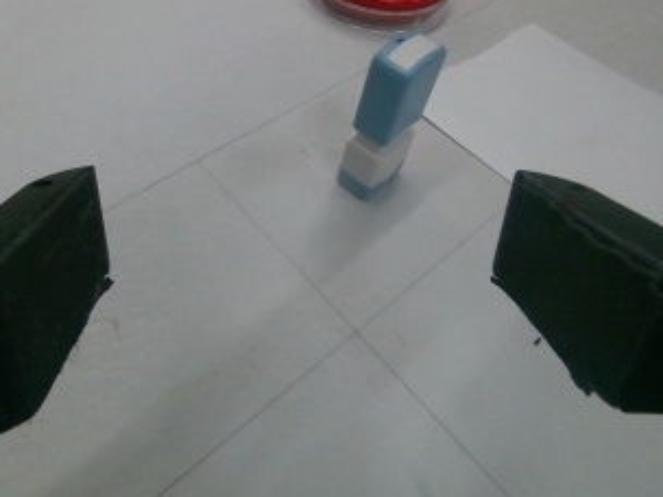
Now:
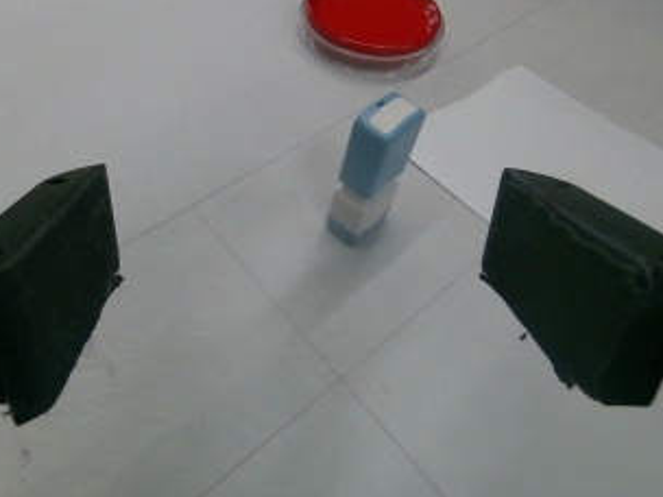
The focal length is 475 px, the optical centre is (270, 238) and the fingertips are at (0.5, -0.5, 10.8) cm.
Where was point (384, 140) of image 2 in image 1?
[404, 77]
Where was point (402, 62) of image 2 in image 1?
[413, 17]
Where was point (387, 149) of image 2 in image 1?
[406, 88]
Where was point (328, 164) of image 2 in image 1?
[337, 120]
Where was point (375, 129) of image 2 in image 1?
[395, 65]
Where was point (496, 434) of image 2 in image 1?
[518, 388]
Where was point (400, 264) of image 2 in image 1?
[415, 219]
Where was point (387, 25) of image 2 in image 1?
out of view
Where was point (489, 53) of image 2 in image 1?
[502, 11]
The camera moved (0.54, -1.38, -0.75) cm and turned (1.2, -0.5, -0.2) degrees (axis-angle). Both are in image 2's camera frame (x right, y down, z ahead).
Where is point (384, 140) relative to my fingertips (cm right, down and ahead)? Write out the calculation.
Same point in image 1: (404, 77)
Lens distortion: small
With the camera's turn undone = (404, 77) rotated by (-1.2, 0.5, 0.2) degrees = (408, 88)
Shift in y = 88 - 140 = -52 px
Pixels from centre = 88 - 238 = -150 px
Depth = (focal length · move down - pixels from centre · move ahead) / shift = (475 · (-1.38) - (-150) · (-0.75)) / (-52) = (-655.5 - 112.5) / (-52) = -768 / (-52) = 14.8 cm
Right of the camera = (x - centre x) · depth / focal length = (384 - 270) · 14.8 / 475 = 3.6 cm
Down from the camera = (y - centre y) · depth / focal length = (140 - 238) · 14.8 / 475 = -3.1 cm
Offset = (right, down, depth) - fingertips = (3.6, -3.1, 14.8) - (0.5, -0.5, 10.8) = (3.1, -2.6, 4.0) cm
Between the fingers? no
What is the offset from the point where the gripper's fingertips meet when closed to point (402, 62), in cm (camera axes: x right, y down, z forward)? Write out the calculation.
Same point in image 1: (413, 17)
Lens distortion: small
With the camera's turn undone = (413, 17) rotated by (-1.2, 0.5, 0.2) degrees = (417, 29)
Shift in y = 29 - 62 = -33 px
Pixels from centre = 29 - 238 = -209 px
Depth = (focal length · move down - pixels from centre · move ahead) / shift = (475 · (-1.38) - (-209) · (-0.75)) / (-33) = (-655.5 - 156.75) / (-33) = -812.25 / (-33) = 24.6 cm
Right of the camera = (x - centre x) · depth / focal length = (402 - 270) · 24.6 / 475 = 6.8 cm
Down from the camera = (y - centre y) · depth / focal length = (62 - 238) · 24.6 / 475 = -9.1 cm
Offset = (right, down, depth) - fingertips = (6.8, -9.1, 24.6) - (0.5, -0.5, 10.8) = (6.3, -8.6, 13.8) cm
Between the fingers? no
